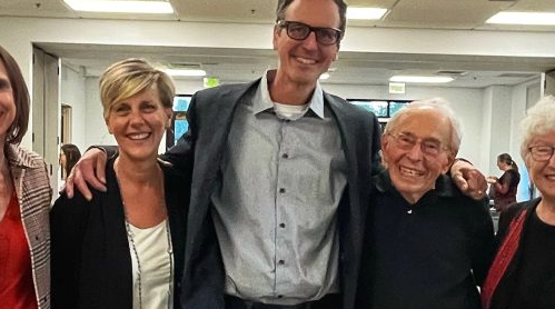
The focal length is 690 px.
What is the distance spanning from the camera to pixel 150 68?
1.77 m

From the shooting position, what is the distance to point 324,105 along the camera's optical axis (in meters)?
1.89

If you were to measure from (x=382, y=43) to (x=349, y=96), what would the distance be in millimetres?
6663

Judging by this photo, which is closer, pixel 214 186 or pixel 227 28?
pixel 214 186

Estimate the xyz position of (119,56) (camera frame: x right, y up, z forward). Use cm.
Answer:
(-236, 146, 1039)

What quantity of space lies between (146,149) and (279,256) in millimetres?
430

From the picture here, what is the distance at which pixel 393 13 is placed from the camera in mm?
8985

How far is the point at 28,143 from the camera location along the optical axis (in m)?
9.53

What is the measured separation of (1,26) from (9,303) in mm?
8819

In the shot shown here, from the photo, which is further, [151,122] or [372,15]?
[372,15]

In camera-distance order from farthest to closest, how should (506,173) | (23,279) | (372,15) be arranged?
(506,173), (372,15), (23,279)

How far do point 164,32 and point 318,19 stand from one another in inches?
324

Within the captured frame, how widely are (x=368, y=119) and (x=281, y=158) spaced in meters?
0.29

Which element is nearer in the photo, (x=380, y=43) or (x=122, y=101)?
(x=122, y=101)

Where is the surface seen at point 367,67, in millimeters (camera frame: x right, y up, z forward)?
(1433, 1384, 11200)

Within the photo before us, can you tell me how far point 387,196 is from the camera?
6.01 ft

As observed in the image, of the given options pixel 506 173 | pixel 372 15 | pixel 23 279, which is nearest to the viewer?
pixel 23 279

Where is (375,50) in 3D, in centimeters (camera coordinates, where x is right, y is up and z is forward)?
(139, 148, 1005)

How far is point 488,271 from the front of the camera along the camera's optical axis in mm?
1825

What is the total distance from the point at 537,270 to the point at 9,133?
4.50 feet

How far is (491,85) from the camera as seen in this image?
16659 mm

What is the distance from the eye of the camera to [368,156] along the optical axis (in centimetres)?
188

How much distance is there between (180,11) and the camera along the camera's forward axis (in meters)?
9.08
